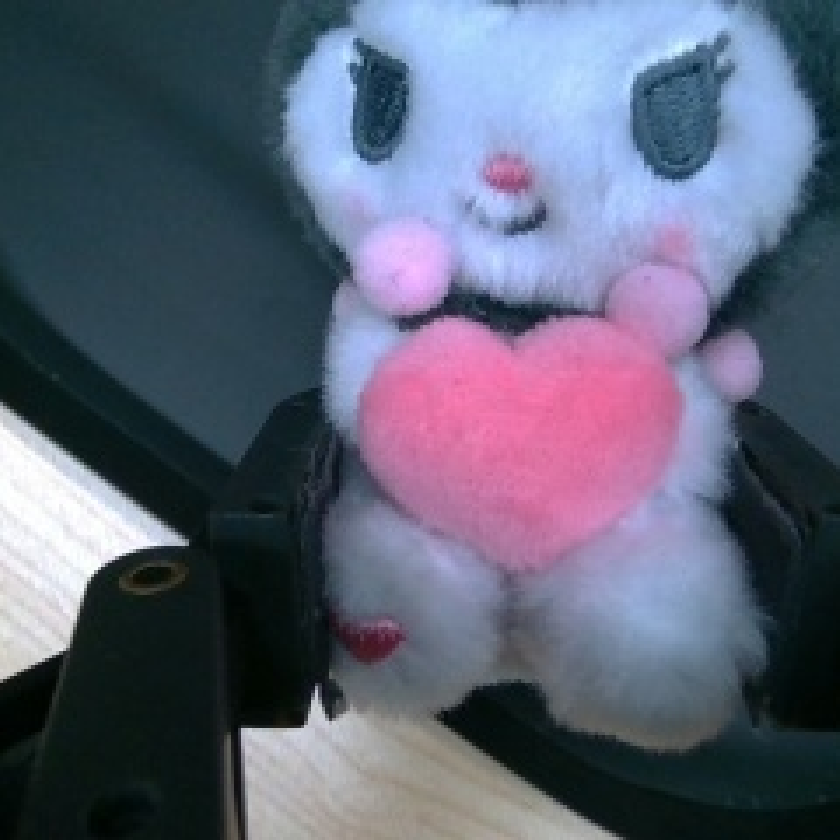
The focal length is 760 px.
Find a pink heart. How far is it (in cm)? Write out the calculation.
Location: (523, 428)
Opposite edges: (362, 447), (673, 439)
Size in pixels = sqrt((673 - 362)^2 + (447 - 439)^2) = 311 px
True size ≈ 2.7 cm
Distance from the camera = focal length * true size / size in pixels = 760 * 2.7 / 311 = 6.6 cm
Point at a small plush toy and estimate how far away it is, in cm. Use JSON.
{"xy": [537, 330], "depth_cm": 6.5}
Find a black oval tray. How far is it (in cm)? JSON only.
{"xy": [47, 264], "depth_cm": 17.3}
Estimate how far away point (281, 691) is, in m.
0.074
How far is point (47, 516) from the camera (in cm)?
17.1
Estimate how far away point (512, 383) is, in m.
0.062
